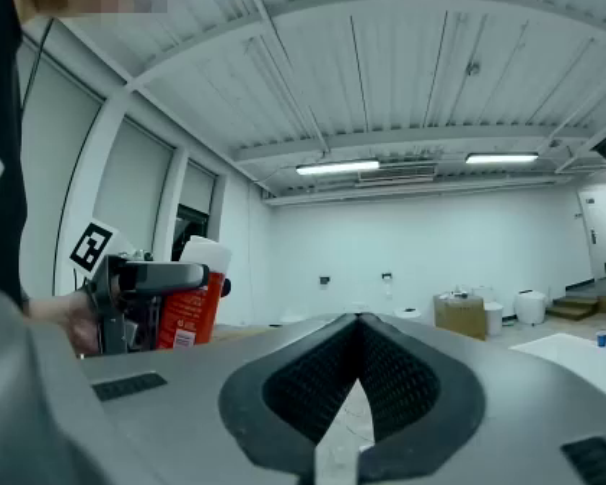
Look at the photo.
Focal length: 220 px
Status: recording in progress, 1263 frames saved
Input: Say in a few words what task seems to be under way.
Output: Gripping a red and white container
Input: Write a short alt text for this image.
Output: Wide-angle gripper view of a white-walled room
Input: what depth is the point at (x=235, y=207) at
Measure in meters.
Output: 3.63 m
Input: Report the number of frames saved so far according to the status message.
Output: 1263 frames
Input: Tell me the distance from the viewpoint to the point at (x=472, y=155). Measure in meters.
Output: 2.17 m
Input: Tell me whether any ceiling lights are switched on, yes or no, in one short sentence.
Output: Yes, the ceiling lights are on.
